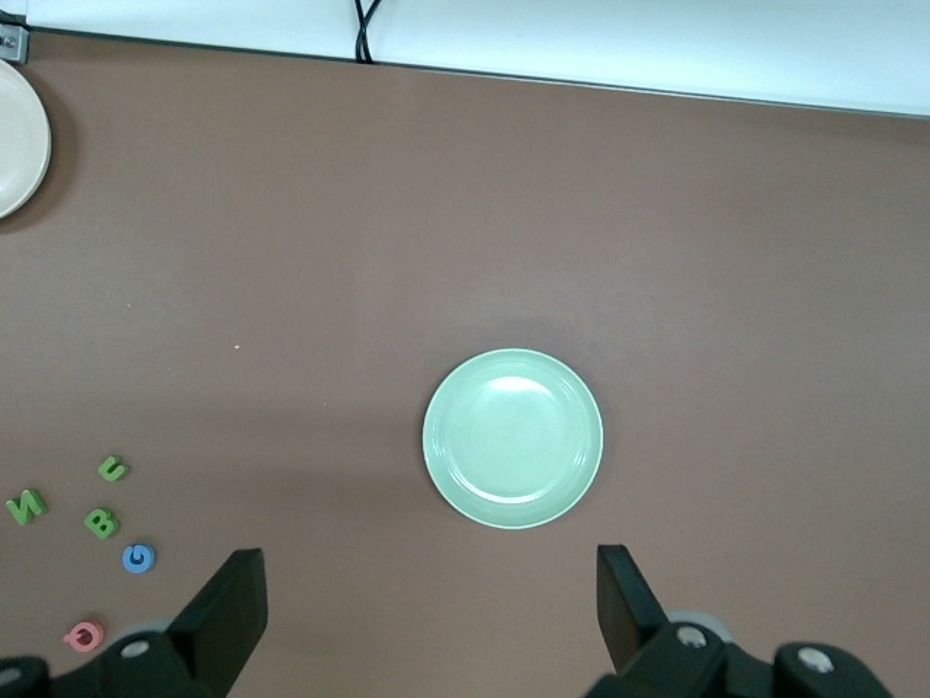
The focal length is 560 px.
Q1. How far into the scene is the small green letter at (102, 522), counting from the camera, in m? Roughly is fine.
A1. Approximately 0.63 m

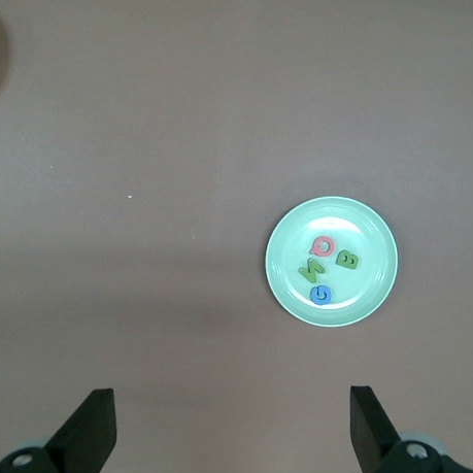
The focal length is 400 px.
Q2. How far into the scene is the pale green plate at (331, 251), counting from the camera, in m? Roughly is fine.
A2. Approximately 0.62 m

